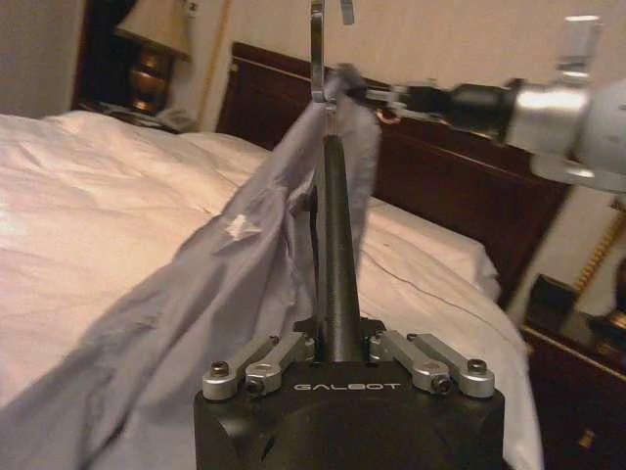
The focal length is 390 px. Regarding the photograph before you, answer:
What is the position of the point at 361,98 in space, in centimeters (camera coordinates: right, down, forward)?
(5.5, -16.6, 45.3)

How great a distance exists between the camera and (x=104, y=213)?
2.703 ft

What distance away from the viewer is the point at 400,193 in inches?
74.72

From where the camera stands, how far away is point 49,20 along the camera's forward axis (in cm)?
302.3

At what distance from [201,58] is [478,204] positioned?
78.47 inches

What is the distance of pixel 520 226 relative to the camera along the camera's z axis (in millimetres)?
1638

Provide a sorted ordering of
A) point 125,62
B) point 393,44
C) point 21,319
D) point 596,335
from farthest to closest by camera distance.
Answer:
point 125,62
point 393,44
point 596,335
point 21,319

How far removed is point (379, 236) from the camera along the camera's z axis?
117.3 cm

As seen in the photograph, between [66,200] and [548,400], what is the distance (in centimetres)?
145.6

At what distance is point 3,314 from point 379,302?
2.120 feet

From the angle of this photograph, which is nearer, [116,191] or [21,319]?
[21,319]

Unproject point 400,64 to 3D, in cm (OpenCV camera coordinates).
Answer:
(42.3, -86.3, 188.6)

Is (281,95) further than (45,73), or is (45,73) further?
(45,73)

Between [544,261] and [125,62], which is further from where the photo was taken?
[125,62]

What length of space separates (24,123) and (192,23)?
5.128 feet

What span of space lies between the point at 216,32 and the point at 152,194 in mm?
1871

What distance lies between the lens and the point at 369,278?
927mm

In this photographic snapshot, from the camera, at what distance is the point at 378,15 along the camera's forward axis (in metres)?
1.918

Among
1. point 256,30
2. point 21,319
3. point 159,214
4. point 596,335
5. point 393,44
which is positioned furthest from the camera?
point 256,30

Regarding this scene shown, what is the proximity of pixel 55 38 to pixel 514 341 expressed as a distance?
3.882 meters

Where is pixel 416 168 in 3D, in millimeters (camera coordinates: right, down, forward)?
(487, -339, 1847)

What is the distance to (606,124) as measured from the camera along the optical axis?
333 mm

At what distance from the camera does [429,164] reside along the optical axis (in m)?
1.812
